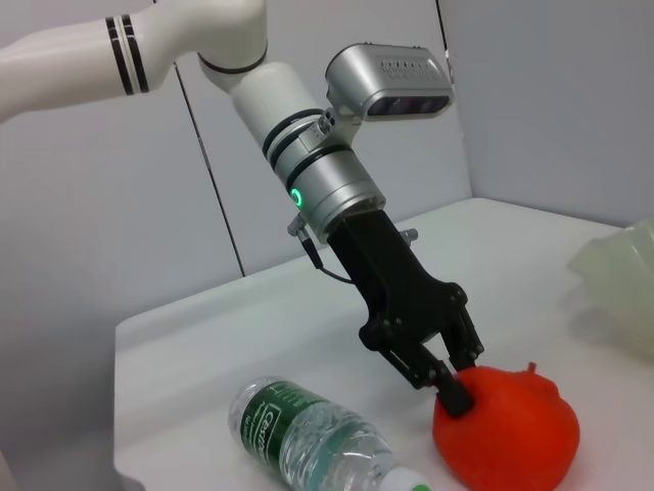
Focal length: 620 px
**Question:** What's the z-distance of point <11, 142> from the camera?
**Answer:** 81.0 centimeters

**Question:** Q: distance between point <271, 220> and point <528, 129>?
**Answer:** 39.4 centimeters

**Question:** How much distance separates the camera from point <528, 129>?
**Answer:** 85.2 centimeters

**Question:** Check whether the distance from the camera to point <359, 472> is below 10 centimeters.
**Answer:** no

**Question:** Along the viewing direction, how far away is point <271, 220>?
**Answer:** 94.8 centimeters

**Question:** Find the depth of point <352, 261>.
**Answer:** 42.2 centimeters

